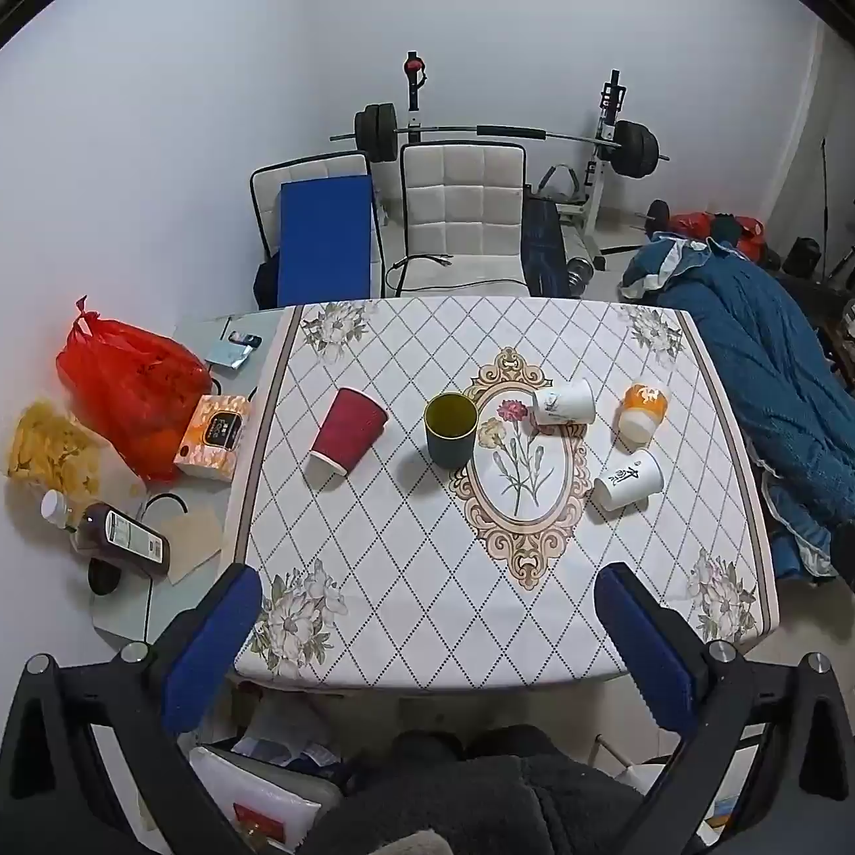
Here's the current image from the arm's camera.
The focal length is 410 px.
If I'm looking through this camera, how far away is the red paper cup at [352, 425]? 56.4 cm
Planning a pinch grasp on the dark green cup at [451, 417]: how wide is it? 6.6 cm
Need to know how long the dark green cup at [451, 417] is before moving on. 11.1 cm
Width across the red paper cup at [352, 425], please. 7.7 cm
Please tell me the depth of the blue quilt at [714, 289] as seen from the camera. 133.2 cm
